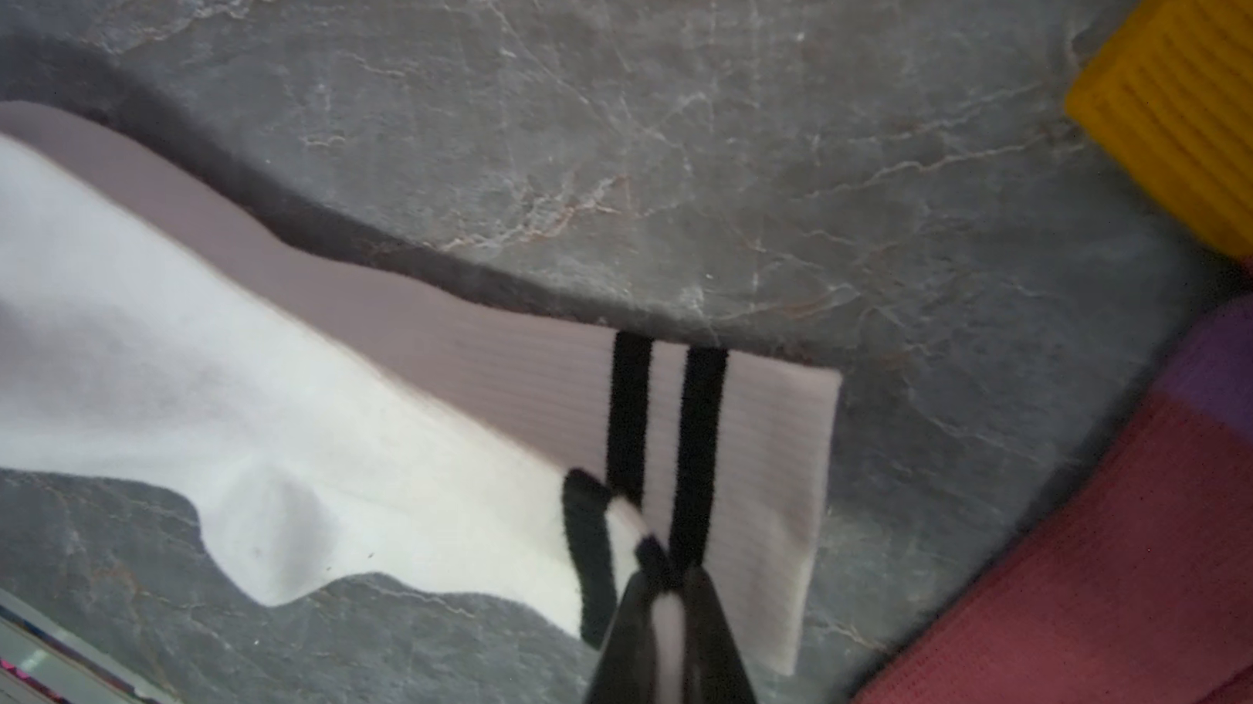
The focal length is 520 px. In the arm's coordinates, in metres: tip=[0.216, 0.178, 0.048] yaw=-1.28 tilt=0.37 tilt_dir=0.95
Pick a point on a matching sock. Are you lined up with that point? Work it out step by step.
Matching sock: at (760, 421)
Spot straight below the gripper: (698, 504)
Offset right in the image: about 0.015 m
Offset up in the image: about 0.022 m
Image right, in the arm's axes = (cos(yaw), sin(yaw)) = (cos(-1.28), sin(-1.28)) = (0.287, -0.958)
Image up, in the arm's axes = (-sin(yaw), cos(yaw)) = (0.958, 0.287)
Move = offset right * image right + offset up * image up = 0.015 * (0.287, -0.958) + 0.022 * (0.958, 0.287) = (0.025, -0.008) m
Goal = tip + move = (0.216, 0.178) + (0.025, -0.008) = (0.241, 0.170) m
Distance to move = sqrt(0.025^2 + (-0.008)^2) = 0.026 m
Lined up (within 0.02 m)? 0.026 >= 0.02, so no
